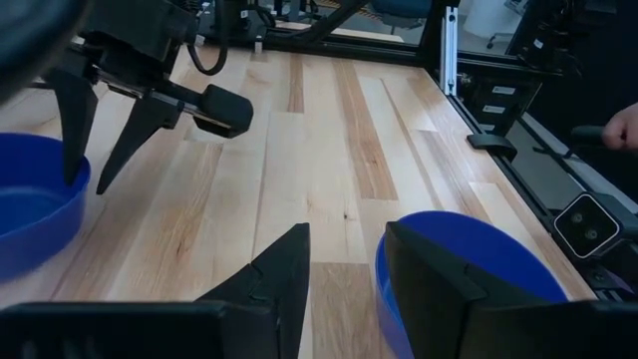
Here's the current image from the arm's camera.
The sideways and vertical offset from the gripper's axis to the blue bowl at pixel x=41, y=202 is 236 mm left and 47 mm down.
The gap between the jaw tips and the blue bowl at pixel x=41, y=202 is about 278 mm.
